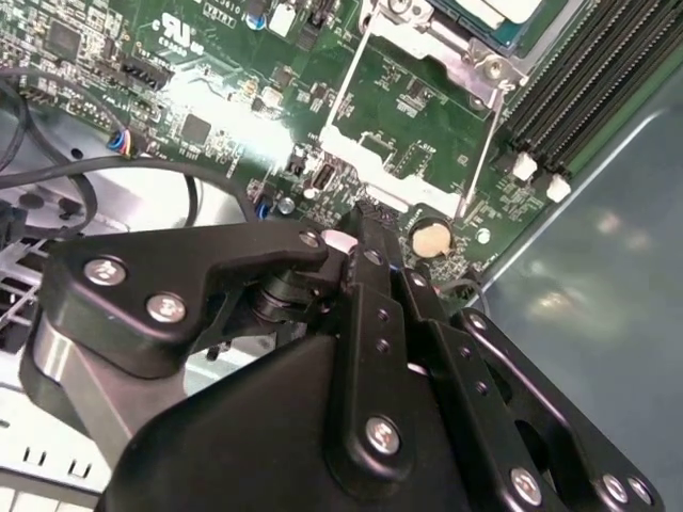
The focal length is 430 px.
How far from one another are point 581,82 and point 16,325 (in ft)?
0.83

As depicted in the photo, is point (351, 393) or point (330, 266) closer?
point (351, 393)

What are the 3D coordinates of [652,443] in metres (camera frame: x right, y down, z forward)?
(0.211, 0.128, 0.282)

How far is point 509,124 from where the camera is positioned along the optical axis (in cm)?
18.4

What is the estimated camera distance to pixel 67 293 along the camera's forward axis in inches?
2.47

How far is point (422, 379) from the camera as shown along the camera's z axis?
9.1cm

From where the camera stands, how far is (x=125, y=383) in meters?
0.07

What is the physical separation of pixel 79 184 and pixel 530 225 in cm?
21.6

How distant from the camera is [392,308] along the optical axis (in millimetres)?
98

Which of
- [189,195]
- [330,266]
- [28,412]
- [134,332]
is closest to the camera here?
[134,332]

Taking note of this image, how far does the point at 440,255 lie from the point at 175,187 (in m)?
0.14

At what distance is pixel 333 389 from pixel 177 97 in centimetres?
15.5

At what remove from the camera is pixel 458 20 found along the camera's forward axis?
0.521 feet

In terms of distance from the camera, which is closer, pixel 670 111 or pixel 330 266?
pixel 330 266

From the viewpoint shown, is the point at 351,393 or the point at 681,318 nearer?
the point at 351,393

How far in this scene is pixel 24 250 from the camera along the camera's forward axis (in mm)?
195

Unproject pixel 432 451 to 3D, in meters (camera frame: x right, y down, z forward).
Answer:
(0.016, 0.034, 0.073)

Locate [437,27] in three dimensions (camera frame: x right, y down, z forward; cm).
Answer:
(3.7, -8.6, 15.9)

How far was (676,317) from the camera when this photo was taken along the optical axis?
0.22 meters

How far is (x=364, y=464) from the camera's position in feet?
0.19

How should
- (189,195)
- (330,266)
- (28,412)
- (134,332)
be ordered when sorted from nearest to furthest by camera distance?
1. (134,332)
2. (330,266)
3. (28,412)
4. (189,195)

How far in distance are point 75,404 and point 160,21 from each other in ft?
0.50

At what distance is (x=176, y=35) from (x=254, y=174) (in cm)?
6.4
